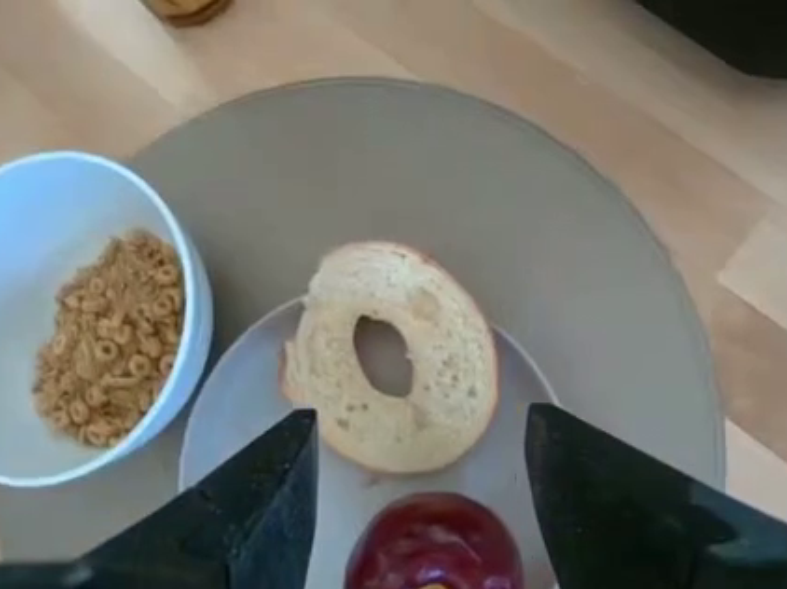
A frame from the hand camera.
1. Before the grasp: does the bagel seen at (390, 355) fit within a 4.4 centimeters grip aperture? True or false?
false
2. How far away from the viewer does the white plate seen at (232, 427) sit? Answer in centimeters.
about 30.1 centimeters
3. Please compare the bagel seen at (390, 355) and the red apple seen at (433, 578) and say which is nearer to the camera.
the red apple
